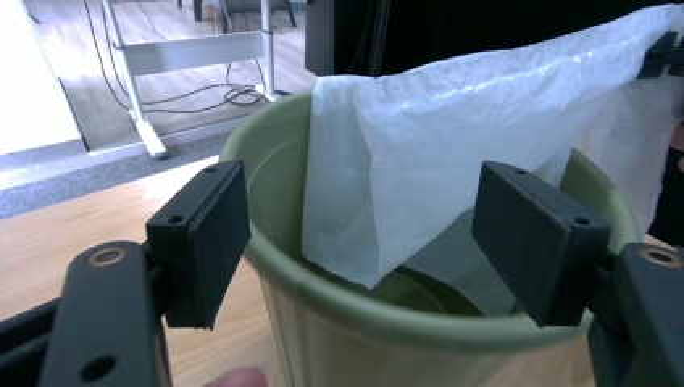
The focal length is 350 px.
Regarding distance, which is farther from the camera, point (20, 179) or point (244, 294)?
point (20, 179)

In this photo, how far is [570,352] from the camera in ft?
1.068

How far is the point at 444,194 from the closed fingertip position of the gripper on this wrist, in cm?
11.9

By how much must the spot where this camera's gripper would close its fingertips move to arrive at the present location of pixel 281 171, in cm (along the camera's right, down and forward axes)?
(-4.8, -1.1, 14.6)

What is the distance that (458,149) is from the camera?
202mm

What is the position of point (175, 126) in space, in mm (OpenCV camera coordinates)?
(-874, -351, 1826)

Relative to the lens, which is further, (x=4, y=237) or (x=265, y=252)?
(x=4, y=237)

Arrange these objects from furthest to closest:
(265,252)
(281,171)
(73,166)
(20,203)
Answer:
(73,166) → (20,203) → (281,171) → (265,252)

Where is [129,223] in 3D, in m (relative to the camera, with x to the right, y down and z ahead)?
(-0.249, 0.035, 0.409)

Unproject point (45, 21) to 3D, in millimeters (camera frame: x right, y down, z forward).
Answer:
(-2524, -1466, 2967)

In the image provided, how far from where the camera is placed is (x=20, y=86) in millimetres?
1317

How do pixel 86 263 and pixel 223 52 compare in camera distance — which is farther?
pixel 223 52

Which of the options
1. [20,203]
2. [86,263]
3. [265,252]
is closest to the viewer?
[86,263]

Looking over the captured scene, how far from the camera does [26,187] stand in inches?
54.00

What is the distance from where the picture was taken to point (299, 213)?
0.278m

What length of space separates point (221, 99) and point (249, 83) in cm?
28.5

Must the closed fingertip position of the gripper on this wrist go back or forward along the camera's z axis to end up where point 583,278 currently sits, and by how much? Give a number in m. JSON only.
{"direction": "back", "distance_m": 0.033}

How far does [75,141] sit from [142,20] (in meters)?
2.377

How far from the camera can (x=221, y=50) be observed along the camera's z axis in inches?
73.86

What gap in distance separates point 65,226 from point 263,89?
1.924 metres

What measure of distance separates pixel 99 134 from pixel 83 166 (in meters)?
0.258

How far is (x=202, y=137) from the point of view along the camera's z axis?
1.768 metres

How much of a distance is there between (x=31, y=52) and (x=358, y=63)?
136.5 centimetres

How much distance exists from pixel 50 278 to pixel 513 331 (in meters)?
0.414

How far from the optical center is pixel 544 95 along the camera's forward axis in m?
0.194

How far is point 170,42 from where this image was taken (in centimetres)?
170.2

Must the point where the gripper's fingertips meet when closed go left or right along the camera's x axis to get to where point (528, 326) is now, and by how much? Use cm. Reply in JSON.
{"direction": "right", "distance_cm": 6.2}
